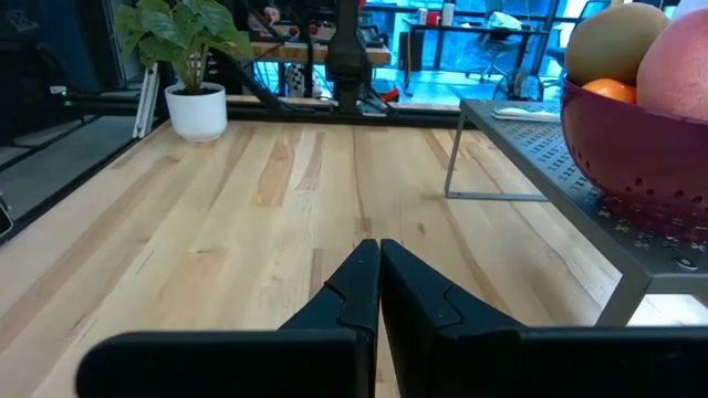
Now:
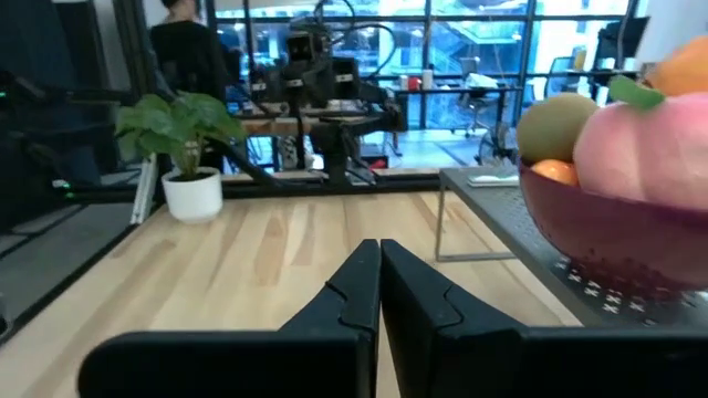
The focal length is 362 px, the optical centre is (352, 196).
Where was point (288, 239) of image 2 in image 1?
[294, 164]
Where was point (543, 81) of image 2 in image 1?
[571, 26]
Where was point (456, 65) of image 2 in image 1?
[479, 3]
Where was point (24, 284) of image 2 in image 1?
[25, 187]
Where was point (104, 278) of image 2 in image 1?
[105, 187]
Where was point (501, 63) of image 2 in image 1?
[529, 3]
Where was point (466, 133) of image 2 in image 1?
[480, 77]
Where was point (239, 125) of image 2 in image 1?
[246, 39]
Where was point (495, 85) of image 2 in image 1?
[519, 27]
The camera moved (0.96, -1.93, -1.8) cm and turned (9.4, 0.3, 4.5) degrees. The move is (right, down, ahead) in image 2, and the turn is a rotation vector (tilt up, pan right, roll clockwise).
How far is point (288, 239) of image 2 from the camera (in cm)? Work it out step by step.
Match in image 1: (294, 164)
Lens distortion: small
Without the rotation = (294, 164) rotated by (-9.4, -0.3, -4.5) degrees = (292, 228)
Parallax in y = 228 - 239 = -11 px
Pixels from centre = 228 - 196 = 32 px
Depth = (focal length × move down - pixels from centre × move ahead) / parallax = (362 × (-1.93) - 32 × (-1.8)) / (-11) = (-698.66 - (-57.6)) / (-11) = -641.06 / (-11) = 58.3 cm
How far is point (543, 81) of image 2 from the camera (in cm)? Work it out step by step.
Match in image 1: (571, 26)
Lens distortion: small
Without the rotation = (571, 26) rotated by (-9.4, -0.3, -4.5) degrees = (544, 79)
Parallax in y = 79 - 81 = -2 px, too small to triangulate
Depth ≈ 415.4 cm
